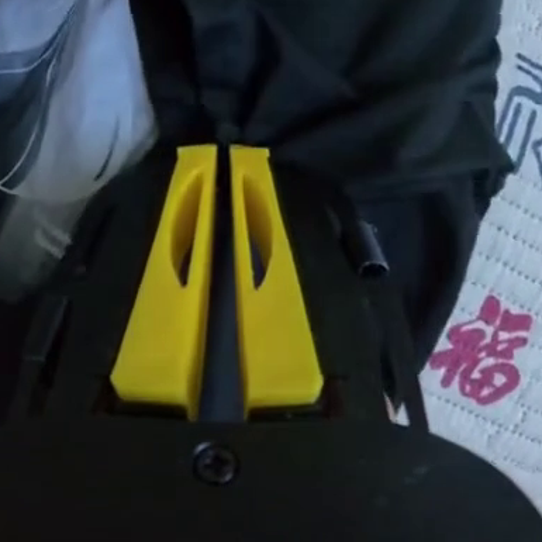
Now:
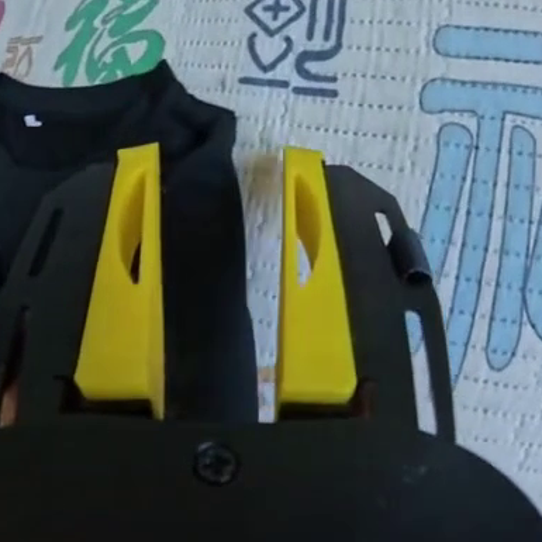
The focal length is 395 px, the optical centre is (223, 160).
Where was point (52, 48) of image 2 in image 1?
out of view
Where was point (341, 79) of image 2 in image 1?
out of view
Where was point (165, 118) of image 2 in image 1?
out of view
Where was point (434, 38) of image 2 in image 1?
out of view
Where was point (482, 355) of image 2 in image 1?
out of view
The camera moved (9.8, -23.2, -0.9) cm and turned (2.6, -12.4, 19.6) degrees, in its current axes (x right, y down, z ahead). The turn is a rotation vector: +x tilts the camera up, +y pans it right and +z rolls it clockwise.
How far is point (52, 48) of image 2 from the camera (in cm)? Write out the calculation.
Same point in image 1: out of view, so can't triangulate
Depth ≈ 27.0 cm
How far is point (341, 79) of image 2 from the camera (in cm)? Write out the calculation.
Same point in image 1: out of view, so can't triangulate
Depth ≈ 16.9 cm
